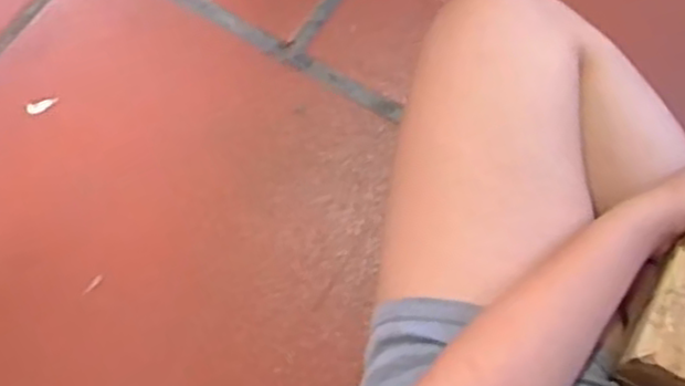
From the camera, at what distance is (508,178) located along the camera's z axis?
1.797 ft

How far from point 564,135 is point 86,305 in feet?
1.415

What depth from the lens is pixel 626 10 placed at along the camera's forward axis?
0.782 m

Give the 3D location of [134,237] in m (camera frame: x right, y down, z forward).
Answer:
(-0.187, 0.039, 0.720)

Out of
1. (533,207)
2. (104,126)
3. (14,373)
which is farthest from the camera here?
(104,126)

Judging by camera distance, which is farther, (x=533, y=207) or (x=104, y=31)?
(x=104, y=31)

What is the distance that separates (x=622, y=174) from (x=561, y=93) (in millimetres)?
82

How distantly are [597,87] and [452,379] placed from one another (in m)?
0.285

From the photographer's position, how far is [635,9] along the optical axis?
77.7 cm

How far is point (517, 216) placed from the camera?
0.543m

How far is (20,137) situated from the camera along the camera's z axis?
0.760m

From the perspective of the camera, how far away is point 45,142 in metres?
0.759

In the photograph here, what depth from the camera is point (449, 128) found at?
1.822 ft

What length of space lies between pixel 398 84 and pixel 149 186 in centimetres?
25.4

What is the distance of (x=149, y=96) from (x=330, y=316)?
283 millimetres

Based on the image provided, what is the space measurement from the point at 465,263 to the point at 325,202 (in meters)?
0.199

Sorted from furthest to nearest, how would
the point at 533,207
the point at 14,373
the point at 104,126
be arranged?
the point at 104,126 > the point at 14,373 > the point at 533,207

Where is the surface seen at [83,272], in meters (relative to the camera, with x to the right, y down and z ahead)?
(-0.228, 0.069, 0.709)

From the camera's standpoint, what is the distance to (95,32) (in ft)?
2.642

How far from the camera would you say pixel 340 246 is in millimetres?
700

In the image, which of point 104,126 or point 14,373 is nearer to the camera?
point 14,373

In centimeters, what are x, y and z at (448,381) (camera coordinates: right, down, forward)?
(6.0, 10.5, 44.1)

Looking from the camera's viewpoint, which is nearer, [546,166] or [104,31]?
[546,166]
